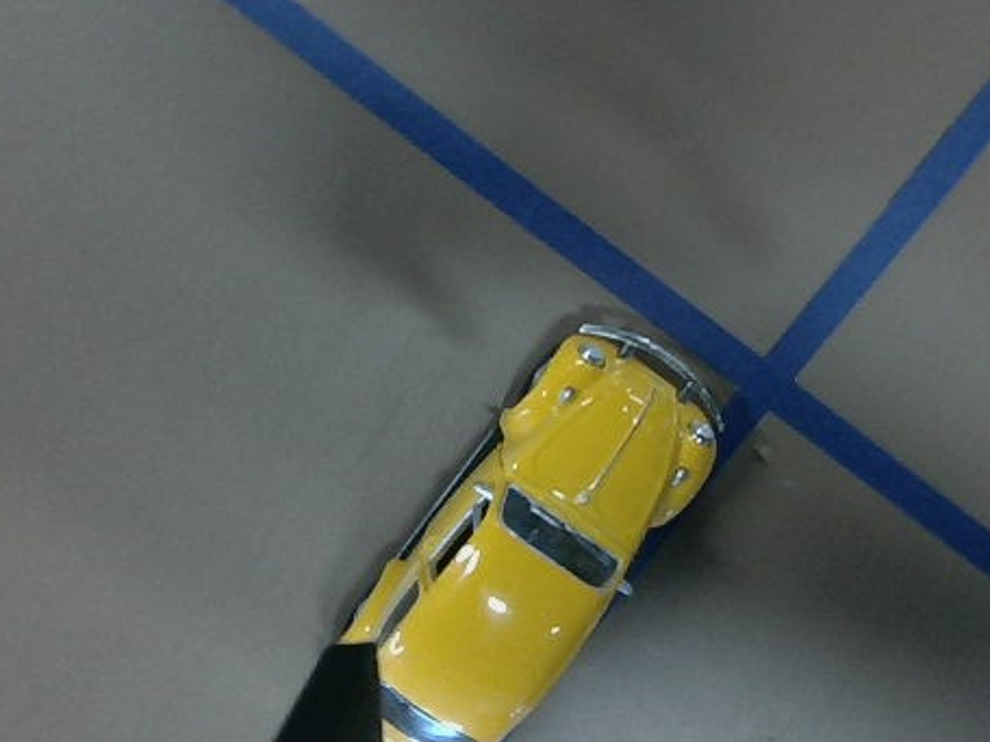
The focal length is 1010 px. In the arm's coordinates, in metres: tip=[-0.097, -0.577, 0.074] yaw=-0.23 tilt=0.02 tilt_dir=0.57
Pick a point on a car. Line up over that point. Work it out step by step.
Car: pixel (480, 610)
Where the gripper would land: (650, 508)
Gap right in the picture ~ -0.036 m
Gap up in the picture ~ -0.007 m
Picture right, in the arm's axes = (cos(yaw), sin(yaw)) = (cos(-0.23), sin(-0.23)) = (0.974, -0.228)
Picture up, in the arm's axes = (-sin(yaw), cos(yaw)) = (0.228, 0.974)
Move = gap right * picture right + gap up * picture up = -0.036 * (0.974, -0.228) + (-0.007) * (0.228, 0.974) = (-0.037, 0.001) m
Target = tip + move = (-0.097, -0.577) + (-0.037, 0.001) = (-0.134, -0.576) m
Length of the move = sqrt((-0.037)**2 + 0.001**2) = 0.037 m
Lined up before moving (within 0.02 m)? 0.037 >= 0.02, so no
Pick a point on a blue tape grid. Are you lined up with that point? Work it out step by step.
Blue tape grid: pixel (765, 378)
Where the gripper would land: (650, 508)
Gap right in the picture ~ 0.028 m
Gap up in the picture ~ 0.031 m
Picture right, in the arm's axes = (cos(yaw), sin(yaw)) = (cos(-0.23), sin(-0.23)) = (0.974, -0.228)
Picture up, in the arm's axes = (-sin(yaw), cos(yaw)) = (0.228, 0.974)
Move = gap right * picture right + gap up * picture up = 0.028 * (0.974, -0.228) + 0.031 * (0.228, 0.974) = (0.034, 0.024) m
Target = tip + move = (-0.097, -0.577) + (0.034, 0.024) = (-0.063, -0.553) m
Length of the move = sqrt(0.034**2 + 0.024**2) = 0.042 m
Lined up (within 0.02 m)? 0.042 >= 0.02, so no
